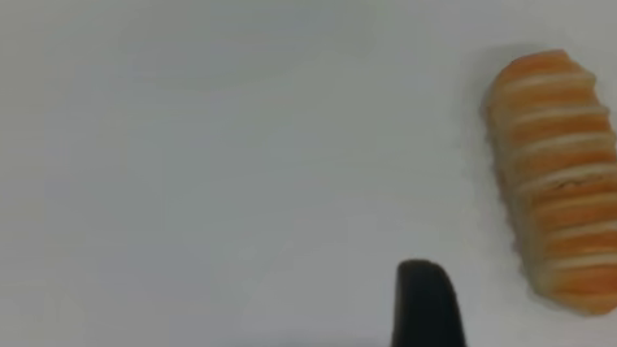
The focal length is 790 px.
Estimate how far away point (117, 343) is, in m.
0.452
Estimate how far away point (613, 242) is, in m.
0.414
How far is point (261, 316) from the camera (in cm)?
45.2
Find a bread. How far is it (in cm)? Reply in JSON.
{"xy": [566, 182], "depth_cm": 42.4}
